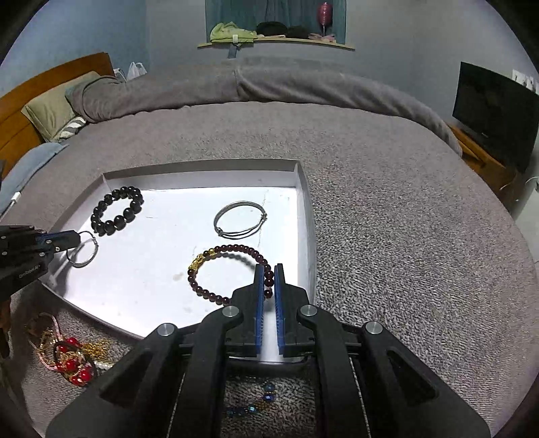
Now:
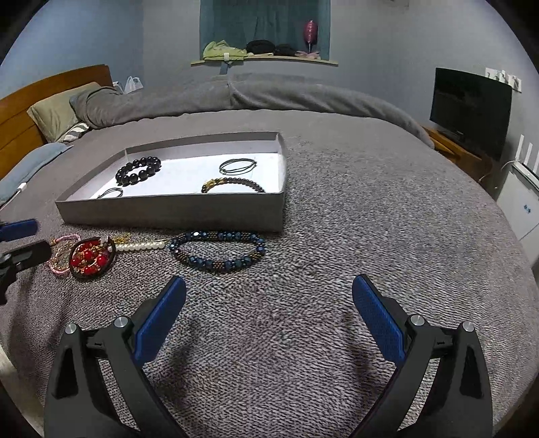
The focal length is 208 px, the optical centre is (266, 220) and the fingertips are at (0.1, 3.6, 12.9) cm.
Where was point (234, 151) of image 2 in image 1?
[237, 183]
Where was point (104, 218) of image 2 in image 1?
[76, 312]
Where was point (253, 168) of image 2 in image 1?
[261, 226]
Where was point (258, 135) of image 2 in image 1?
[270, 163]
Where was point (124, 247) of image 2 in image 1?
[104, 366]
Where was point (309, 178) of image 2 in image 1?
[342, 251]
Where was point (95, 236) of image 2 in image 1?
[72, 330]
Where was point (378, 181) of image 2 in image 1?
[427, 251]
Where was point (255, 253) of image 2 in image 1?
[261, 402]
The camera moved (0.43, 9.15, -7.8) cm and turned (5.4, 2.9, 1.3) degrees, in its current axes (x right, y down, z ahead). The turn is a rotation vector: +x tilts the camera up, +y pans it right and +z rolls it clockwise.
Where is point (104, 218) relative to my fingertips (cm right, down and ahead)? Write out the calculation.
Same point in image 1: (76, 312)
Lens distortion: too large to triangulate
Estimated depth ≈ 16.8 cm
Right of the camera ≈ -16.9 cm
Down from the camera ≈ -0.3 cm
Offset = (right, down, depth) - fingertips = (-16.9, -0.3, 16.8) - (0.1, 3.6, 12.9) = (-17.0, -3.9, 3.9) cm
Between the fingers? no
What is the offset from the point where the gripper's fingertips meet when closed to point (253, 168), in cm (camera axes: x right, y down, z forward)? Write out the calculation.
Same point in image 1: (261, 226)
Lens distortion: small
With the camera's turn undone = (261, 226) rotated by (-5.4, -2.9, -1.3) degrees = (251, 246)
Parallax in y = 246 - 168 = 78 px
Pixels from centre = 246 - 220 = 26 px
Depth = (focal length · move down - pixels from centre · move ahead) / parallax = (208 · 9.15 - 26 · (-7.8)) / 78 = (1903.2 - (-202.8)) / 78 = 2106 / 78 = 27.0 cm
Right of the camera ≈ -1.8 cm
Down from the camera ≈ -6.9 cm
Offset = (right, down, depth) - fingertips = (-1.8, -6.9, 27.0) - (0.1, 3.6, 12.9) = (-1.9, -10.5, 14.1) cm
Between the fingers? no
